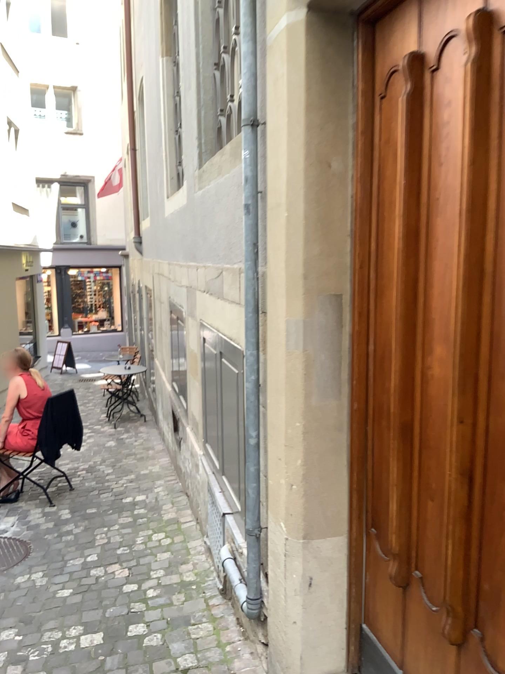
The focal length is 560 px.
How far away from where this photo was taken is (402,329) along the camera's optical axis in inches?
59.3

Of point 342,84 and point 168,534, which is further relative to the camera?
point 168,534

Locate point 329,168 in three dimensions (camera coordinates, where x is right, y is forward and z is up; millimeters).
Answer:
(226, 1688, 499)

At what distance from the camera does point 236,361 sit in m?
2.42

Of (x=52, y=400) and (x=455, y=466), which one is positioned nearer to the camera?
(x=455, y=466)

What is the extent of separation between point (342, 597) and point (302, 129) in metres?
1.52

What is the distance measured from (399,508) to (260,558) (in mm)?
790

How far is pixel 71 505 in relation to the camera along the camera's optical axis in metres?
4.32

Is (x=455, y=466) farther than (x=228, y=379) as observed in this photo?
No

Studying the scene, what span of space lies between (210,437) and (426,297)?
1.98 m

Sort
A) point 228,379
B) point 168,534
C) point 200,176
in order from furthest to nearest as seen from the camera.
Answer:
point 168,534 → point 200,176 → point 228,379

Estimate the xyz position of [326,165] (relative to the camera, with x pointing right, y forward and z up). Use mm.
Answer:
(218, 1685, 506)

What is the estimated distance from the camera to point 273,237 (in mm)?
1808

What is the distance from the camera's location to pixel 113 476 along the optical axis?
16.1 feet

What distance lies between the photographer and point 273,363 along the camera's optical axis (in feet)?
6.09

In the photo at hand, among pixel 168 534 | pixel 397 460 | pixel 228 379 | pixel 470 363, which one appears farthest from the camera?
pixel 168 534

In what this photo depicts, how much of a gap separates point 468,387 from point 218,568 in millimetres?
2024

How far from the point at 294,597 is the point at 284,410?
63cm

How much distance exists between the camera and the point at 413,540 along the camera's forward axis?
155 centimetres

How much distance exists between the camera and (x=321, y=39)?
5.34ft

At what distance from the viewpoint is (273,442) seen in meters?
1.86

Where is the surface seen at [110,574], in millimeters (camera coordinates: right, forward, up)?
(-799, 3141, -1333)

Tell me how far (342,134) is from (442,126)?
0.40m
